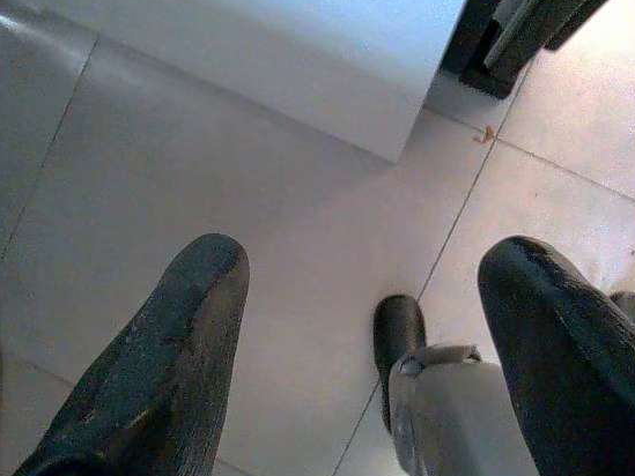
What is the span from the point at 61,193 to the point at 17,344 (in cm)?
22.8

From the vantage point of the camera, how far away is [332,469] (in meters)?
0.637

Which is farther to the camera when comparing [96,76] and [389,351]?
[96,76]

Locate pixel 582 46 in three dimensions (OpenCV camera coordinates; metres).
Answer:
(0.350, -0.254, 0.611)

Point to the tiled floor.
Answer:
[135,209]

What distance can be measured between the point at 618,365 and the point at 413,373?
0.283 m

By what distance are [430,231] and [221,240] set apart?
1.812 ft

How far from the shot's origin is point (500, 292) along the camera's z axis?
9.6 cm

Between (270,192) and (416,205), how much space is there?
0.652 ft

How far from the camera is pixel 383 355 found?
60.4cm

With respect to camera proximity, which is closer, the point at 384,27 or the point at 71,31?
the point at 384,27

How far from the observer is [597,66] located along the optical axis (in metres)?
0.608

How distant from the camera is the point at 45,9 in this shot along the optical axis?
67.9cm

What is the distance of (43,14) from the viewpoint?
0.686 meters

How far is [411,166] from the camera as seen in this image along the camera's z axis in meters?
0.627

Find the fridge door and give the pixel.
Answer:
(308, 47)

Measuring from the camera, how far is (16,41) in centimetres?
69.5

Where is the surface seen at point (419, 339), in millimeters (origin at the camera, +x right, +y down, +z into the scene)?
(131, 130, 601)

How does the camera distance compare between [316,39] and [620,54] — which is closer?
[316,39]
